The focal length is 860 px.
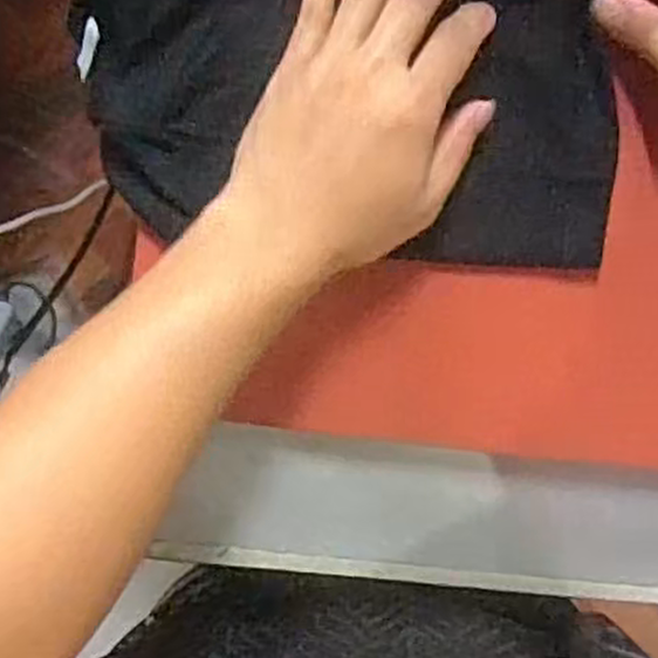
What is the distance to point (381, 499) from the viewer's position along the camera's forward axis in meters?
0.43

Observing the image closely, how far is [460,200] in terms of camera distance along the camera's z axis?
16.82 inches

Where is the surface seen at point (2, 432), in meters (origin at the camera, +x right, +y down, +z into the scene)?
(-0.106, 0.034, 0.290)

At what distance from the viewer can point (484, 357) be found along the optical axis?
43.3 centimetres

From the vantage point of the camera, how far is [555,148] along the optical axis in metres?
0.42

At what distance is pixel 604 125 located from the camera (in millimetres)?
416

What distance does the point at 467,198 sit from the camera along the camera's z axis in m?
0.43

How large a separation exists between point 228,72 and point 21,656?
26.9 cm

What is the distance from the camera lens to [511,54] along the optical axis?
0.42m

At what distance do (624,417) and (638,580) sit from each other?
86 mm

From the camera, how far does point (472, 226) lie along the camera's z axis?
0.43 m

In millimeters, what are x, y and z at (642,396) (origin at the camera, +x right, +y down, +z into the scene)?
(161, 34, 430)

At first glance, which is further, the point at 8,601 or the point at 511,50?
the point at 511,50

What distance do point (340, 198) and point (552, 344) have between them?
0.467 ft

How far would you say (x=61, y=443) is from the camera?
0.29 metres

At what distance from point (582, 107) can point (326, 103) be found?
0.14m

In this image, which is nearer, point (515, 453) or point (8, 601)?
point (8, 601)

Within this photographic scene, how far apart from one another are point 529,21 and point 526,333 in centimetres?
15.0

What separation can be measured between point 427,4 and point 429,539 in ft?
0.84

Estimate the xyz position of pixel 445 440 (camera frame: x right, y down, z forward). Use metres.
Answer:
(0.061, 0.057, 0.435)
